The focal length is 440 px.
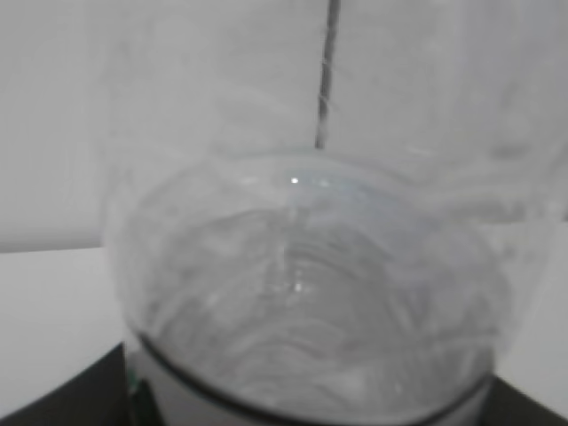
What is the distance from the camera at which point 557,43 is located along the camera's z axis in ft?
0.945

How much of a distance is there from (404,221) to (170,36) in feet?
0.664

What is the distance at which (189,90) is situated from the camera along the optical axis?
26.9 cm

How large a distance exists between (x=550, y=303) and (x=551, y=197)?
0.131m

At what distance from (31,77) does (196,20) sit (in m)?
0.099

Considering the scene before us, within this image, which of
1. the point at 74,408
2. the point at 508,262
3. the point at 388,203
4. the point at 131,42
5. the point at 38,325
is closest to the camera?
the point at 74,408

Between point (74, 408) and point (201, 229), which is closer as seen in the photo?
point (74, 408)

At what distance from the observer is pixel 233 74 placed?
267mm

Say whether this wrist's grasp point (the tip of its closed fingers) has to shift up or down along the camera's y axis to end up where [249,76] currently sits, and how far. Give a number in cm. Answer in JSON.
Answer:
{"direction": "up", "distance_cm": 10.7}

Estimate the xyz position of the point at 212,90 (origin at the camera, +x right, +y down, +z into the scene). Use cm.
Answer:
(-4.4, -6.7, 27.1)

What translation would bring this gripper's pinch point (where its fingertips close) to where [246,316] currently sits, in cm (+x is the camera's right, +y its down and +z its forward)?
(-2.2, 2.9, 10.6)

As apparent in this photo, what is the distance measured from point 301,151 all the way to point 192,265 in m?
0.111

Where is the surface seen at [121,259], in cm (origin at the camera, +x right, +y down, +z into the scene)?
(-9.8, 3.7, 26.4)

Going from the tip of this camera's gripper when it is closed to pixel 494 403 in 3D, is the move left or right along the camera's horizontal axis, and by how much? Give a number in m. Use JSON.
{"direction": "right", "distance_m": 0.032}

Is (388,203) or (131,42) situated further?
(388,203)

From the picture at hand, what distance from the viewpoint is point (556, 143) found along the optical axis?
1.079ft

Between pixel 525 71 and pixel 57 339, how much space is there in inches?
12.73

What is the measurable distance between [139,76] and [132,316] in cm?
13.7

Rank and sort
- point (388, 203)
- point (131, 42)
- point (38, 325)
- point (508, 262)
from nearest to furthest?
point (38, 325) → point (131, 42) → point (508, 262) → point (388, 203)

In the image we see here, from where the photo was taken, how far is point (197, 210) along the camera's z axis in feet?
0.984

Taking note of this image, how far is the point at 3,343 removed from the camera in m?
0.210

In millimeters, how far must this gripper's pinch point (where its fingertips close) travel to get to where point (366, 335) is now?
116

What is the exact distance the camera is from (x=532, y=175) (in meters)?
0.338

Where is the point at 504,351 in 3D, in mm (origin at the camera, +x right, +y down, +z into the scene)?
(108, 75, 215)

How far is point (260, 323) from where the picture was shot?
22.3 cm

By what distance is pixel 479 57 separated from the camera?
0.937 ft

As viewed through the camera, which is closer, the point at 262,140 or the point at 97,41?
the point at 97,41
